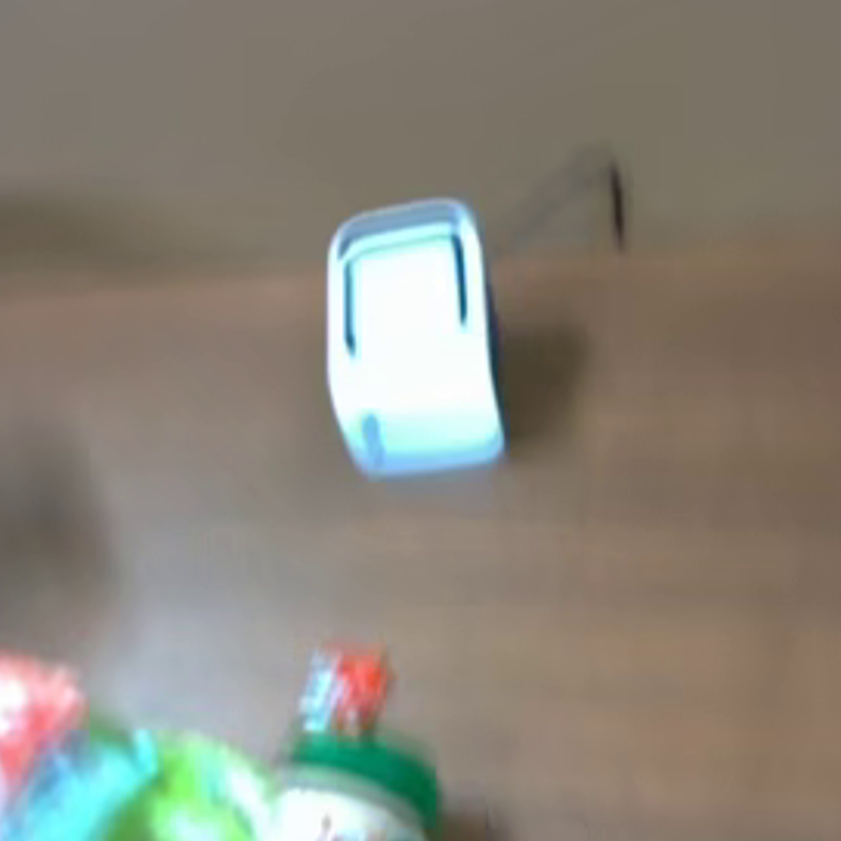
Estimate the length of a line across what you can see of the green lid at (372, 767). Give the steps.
Actual span ≈ 5.8 cm
Edges: (306, 736), (441, 799)
Span in the image = √((441 - 306)² + (799 - 736)²) = 149 px
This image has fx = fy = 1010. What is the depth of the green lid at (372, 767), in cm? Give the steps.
Depth = focal length × actual span / span in the image = 1010 × 5.8 / 149 = 39.3 cm
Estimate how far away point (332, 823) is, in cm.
36.7
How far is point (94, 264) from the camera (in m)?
0.777
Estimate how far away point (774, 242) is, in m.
0.626
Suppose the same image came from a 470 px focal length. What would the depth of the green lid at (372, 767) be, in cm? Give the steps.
Depth = focal length × actual span / span in the image = 470 × 5.8 / 149 = 18.3 cm
